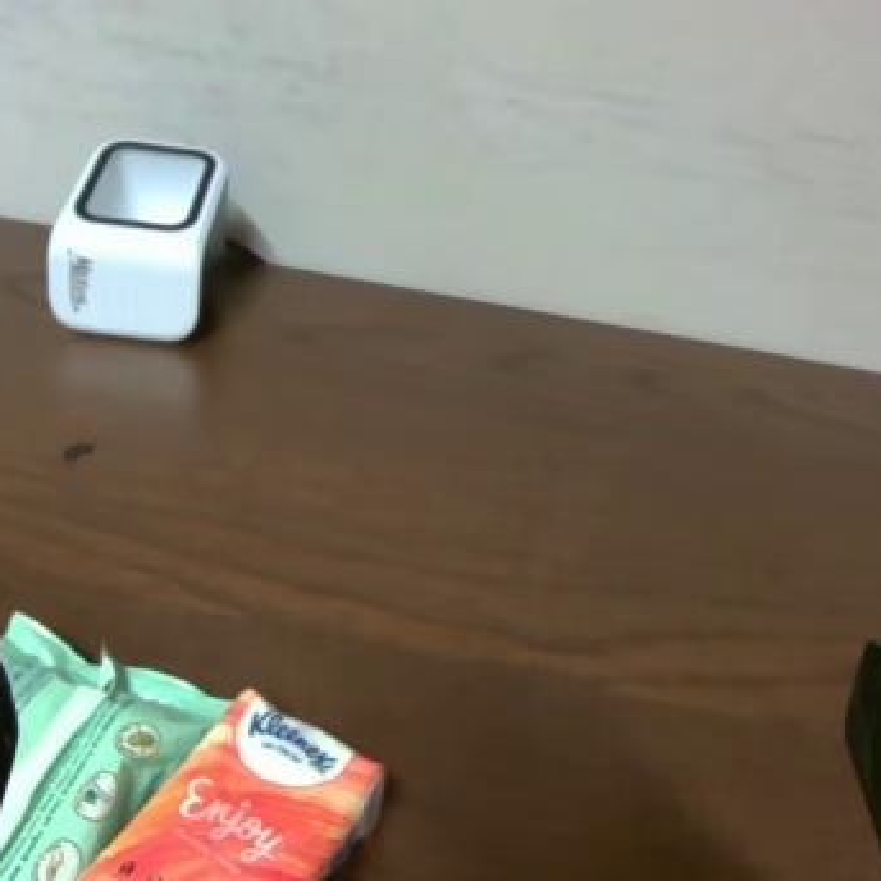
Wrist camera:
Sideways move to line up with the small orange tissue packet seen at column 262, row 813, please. 1.6 inches to the left
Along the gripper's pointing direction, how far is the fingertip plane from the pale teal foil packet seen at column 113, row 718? 4.3 inches
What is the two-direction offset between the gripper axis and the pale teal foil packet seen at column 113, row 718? 3.5 inches to the left, 4.2 inches down
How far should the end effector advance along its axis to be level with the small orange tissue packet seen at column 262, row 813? 3.2 inches
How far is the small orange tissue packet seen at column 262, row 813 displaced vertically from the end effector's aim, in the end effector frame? 4.5 inches down
